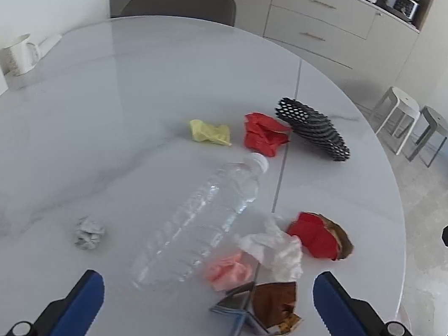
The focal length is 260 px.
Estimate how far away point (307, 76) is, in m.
0.588
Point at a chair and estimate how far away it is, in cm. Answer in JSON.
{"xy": [179, 7], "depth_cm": 77.1}
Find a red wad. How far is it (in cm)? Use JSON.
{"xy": [265, 136], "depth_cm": 39.0}
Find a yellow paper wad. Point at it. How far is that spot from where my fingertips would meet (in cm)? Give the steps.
Where the fingertips would meet: pixel (206, 273), depth ≈ 13.1 cm
Yellow paper wad: pixel (211, 132), depth ≈ 39.0 cm
Ahead = object depth - fingertip depth = 39.0 - 13.1 = 25.9 cm
Right of the fingertips ≈ 0.7 cm
Down from the fingertips ≈ -14.8 cm
Distance = sqrt(ahead^2 + right^2 + down^2) = sqrt(25.9^2 + 0.7^2 + (-14.8)^2) = 29.8 cm
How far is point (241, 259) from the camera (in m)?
0.292
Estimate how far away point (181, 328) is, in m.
0.253
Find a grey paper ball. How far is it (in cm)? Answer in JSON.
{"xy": [90, 232], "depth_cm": 28.6}
